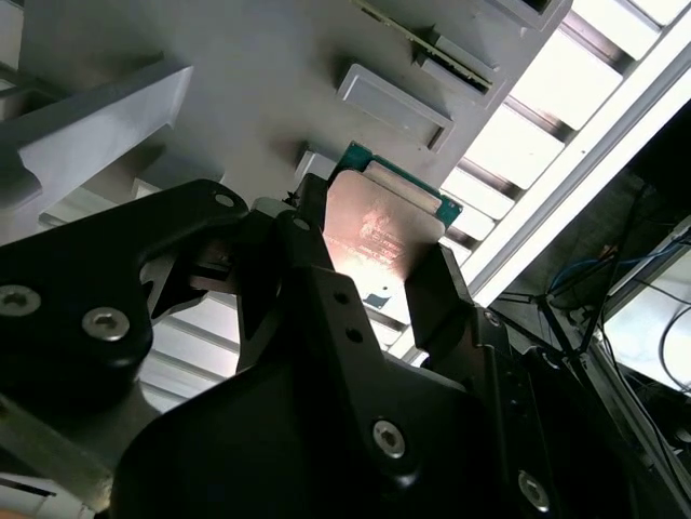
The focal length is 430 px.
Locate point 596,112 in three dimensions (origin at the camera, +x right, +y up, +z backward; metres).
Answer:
(0.131, 0.075, -0.219)

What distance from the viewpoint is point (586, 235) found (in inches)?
47.67

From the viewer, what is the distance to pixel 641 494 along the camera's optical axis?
0.078 m

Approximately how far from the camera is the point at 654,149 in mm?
1021

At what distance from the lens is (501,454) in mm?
70

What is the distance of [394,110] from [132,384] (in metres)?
0.174

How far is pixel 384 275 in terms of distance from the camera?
0.157 metres

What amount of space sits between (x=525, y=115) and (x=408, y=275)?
0.126 meters

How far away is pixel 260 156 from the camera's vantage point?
0.759 ft

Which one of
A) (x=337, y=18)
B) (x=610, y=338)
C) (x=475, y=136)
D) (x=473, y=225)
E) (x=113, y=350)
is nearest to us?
(x=113, y=350)

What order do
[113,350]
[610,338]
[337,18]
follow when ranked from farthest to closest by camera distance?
[610,338] → [337,18] → [113,350]

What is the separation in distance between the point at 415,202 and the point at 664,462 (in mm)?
1124

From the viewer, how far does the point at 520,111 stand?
22.1cm

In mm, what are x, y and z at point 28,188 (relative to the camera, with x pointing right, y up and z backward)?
(-75, 16, -101)

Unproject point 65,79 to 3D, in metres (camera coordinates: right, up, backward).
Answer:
(-0.140, 0.090, -0.213)

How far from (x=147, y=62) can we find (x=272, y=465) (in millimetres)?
212

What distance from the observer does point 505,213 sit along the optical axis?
0.254 meters

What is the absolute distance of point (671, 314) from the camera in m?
1.187

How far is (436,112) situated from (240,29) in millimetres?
100

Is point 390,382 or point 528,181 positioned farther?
point 528,181

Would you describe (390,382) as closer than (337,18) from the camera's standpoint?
Yes

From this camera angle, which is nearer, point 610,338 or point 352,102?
point 352,102

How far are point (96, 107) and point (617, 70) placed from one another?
0.761 feet
